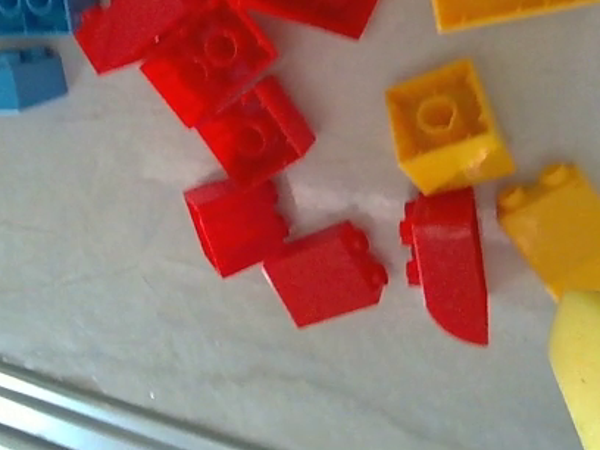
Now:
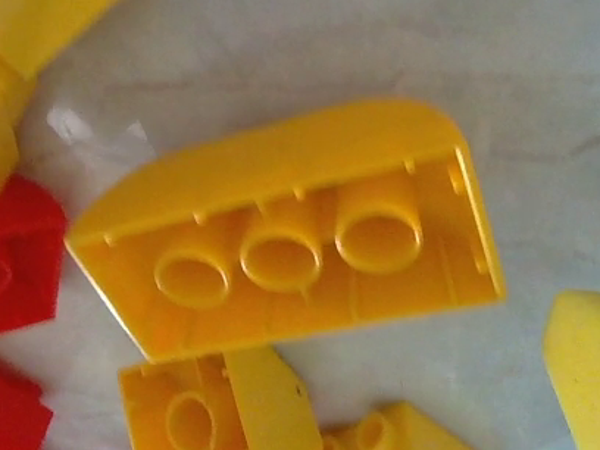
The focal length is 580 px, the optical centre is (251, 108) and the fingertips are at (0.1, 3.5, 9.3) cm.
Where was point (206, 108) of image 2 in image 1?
out of view
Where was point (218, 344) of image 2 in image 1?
[486, 20]
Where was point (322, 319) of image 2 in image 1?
[556, 3]
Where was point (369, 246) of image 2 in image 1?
out of view
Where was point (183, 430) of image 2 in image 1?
[431, 114]
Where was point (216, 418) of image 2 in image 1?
[458, 103]
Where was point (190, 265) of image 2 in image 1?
out of view
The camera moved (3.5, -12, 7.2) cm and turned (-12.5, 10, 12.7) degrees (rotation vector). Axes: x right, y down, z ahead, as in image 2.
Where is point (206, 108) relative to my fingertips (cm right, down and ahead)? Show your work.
Same point in image 1: out of view, so can't triangulate
Estimated depth: about 10.4 cm
Right of the camera = (x - centre x) * depth / focal length = (206 - 251) * 10.4 / 580 = -0.8 cm
Down from the camera = (y - centre y) * depth / focal length = (108 - 108) * 10.4 / 580 = 0.0 cm
Offset = (right, down, depth) - fingertips = (-0.8, 0.0, 10.4) - (0.1, 3.5, 9.3) = (-0.9, -3.5, 1.1) cm
Between the fingers? no
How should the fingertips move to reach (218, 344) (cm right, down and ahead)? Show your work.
Same point in image 1: (486, 20)
Lens distortion: small
With the camera's turn undone = (486, 20) rotated by (12.5, -10, -12.7) degrees = (348, -148)
Disparity in y = -148 - 344 = -492 px
Pixels from centre = -148 - 108 = -256 px
Depth = (focal length * move down - pixels from centre * move ahead) / disparity = (580 * (-12) - (-256) * 7.2) / (-492) = (-6960 - (-1843.2)) / (-492) = -5116.8 / (-492) = 10.4 cm
Right of the camera = (x - centre x) * depth / focal length = (218 - 251) * 10.4 / 580 = -0.6 cm
Down from the camera = (y - centre y) * depth / focal length = (344 - 108) * 10.4 / 580 = 4.2 cm
Offset = (right, down, depth) - fingertips = (-0.6, 4.2, 10.4) - (0.1, 3.5, 9.3) = (-0.7, 0.7, 1.1) cm
Between the fingers? maybe
